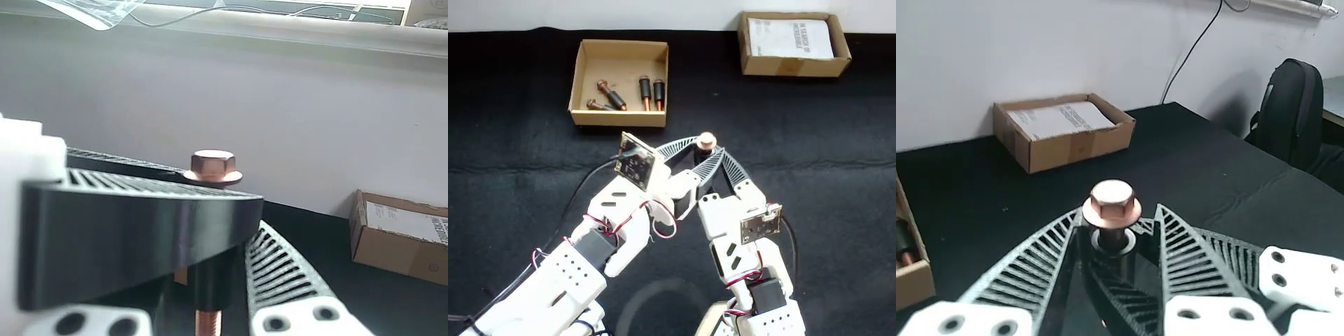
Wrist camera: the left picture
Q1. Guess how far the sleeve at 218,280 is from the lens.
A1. 122 mm.

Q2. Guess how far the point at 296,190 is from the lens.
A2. 504 mm.

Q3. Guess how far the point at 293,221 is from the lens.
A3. 484 mm.

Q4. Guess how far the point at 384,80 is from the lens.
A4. 410 mm.

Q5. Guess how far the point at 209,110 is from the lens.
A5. 498 mm.

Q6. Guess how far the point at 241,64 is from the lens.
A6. 456 mm.

